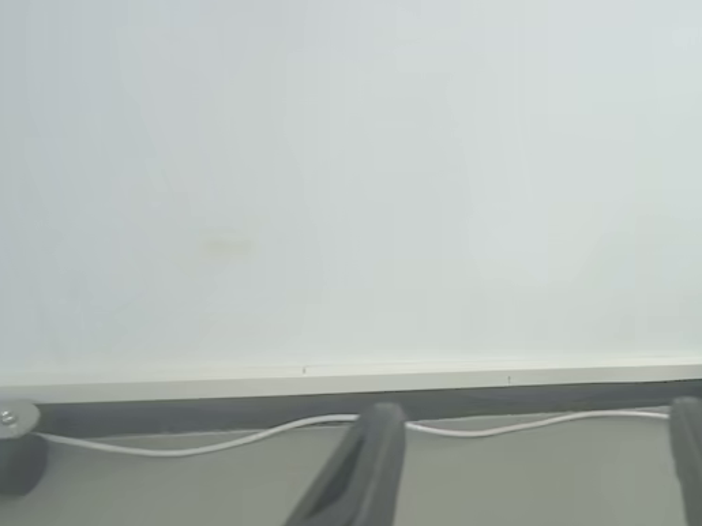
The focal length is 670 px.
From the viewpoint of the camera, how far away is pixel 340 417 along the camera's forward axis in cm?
69.4

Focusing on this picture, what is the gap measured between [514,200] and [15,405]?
478 mm

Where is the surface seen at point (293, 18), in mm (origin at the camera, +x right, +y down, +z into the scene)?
(-34, -167, 518)

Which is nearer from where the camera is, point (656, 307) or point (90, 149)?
point (90, 149)

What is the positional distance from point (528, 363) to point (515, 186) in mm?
210

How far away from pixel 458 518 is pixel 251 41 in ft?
1.41

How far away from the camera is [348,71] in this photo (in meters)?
0.54

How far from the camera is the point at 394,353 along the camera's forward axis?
68.5 cm

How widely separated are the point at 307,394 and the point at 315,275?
13.3 cm

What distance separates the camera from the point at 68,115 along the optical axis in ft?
1.84

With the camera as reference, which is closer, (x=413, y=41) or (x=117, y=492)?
(x=413, y=41)

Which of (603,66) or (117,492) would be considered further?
(117,492)

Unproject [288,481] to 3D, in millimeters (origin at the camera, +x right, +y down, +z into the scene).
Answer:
(-61, 209, 657)

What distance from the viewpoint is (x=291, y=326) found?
665mm

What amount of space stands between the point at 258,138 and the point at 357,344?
0.711 feet

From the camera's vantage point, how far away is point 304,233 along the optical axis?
61.0cm

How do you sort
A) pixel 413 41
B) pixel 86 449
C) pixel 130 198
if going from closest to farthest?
pixel 413 41 < pixel 130 198 < pixel 86 449

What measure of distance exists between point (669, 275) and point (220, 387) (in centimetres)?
45.9

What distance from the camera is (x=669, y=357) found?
0.69 m

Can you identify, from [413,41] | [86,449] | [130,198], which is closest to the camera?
[413,41]

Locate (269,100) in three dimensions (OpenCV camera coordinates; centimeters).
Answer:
(-5.5, -11.8, 55.0)

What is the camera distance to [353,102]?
548mm

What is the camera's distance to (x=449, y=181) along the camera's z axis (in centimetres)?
58.2
